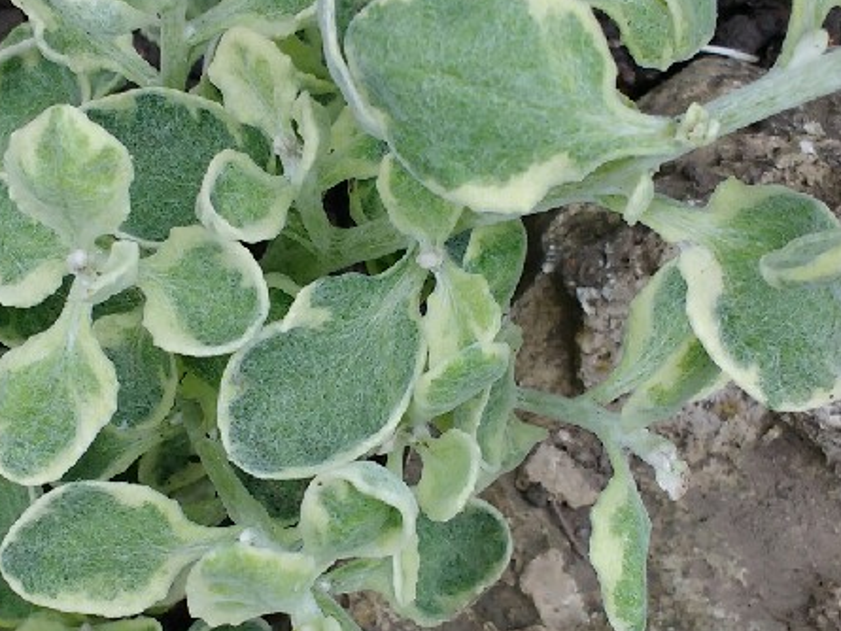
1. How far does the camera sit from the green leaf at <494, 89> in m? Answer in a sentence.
It's about 0.268 metres away.
